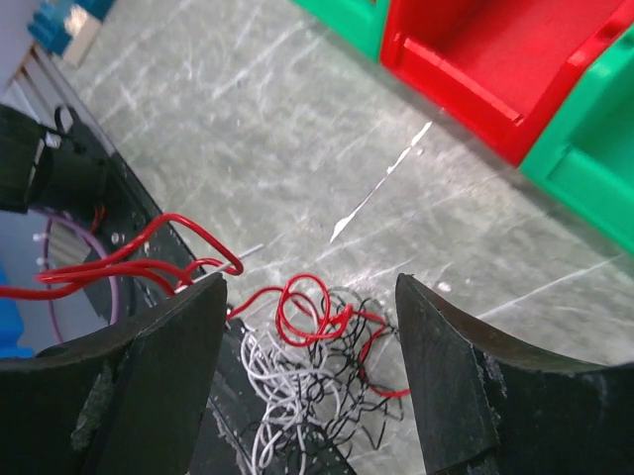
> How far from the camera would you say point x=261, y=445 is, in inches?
That's 11.6 inches.
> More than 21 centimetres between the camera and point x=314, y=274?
yes
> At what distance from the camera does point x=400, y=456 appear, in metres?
Point x=400, y=456 sits about 0.251 metres away.
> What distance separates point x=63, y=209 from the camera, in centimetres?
39.9 centimetres from the camera.
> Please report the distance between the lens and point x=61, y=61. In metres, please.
0.515 metres or so.
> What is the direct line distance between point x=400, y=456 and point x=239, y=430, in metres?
approx 0.129 metres
